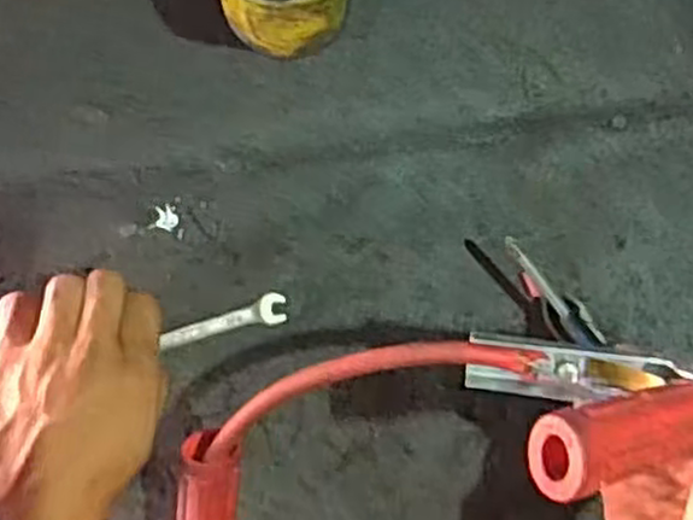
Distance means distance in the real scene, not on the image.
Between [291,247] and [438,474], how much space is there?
160mm

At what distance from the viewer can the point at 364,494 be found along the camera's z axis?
536mm

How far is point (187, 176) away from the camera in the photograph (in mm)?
525

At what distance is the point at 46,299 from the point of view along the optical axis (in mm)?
462

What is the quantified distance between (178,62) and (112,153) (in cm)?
6.7

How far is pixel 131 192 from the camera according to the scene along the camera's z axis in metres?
0.526

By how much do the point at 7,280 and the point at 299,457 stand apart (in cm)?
19.9

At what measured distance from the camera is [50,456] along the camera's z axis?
42.7 cm

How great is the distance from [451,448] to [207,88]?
0.259 metres

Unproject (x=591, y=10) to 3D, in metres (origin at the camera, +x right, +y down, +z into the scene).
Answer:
(0.156, -0.159, 0.536)

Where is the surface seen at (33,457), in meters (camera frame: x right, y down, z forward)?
(-0.145, 0.090, 0.428)

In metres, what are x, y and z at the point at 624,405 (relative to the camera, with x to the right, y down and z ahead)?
(0.108, 0.056, 0.344)

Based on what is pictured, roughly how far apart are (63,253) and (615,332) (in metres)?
0.334

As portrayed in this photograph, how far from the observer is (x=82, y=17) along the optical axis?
506 millimetres

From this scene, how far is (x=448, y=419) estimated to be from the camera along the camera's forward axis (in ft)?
1.771

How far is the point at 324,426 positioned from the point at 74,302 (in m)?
0.165

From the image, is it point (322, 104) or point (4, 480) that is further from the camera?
point (322, 104)

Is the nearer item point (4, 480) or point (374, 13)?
point (4, 480)

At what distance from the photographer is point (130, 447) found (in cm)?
44.9

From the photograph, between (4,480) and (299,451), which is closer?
(4,480)

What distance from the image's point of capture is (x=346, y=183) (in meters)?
0.530
